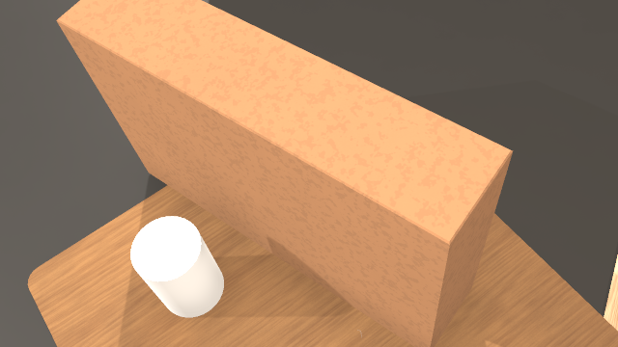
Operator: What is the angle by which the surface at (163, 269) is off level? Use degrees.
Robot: 0
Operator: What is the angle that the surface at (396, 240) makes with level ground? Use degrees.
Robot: 90
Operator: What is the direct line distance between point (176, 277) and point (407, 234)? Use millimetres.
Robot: 156
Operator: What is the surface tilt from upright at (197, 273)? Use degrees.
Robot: 0
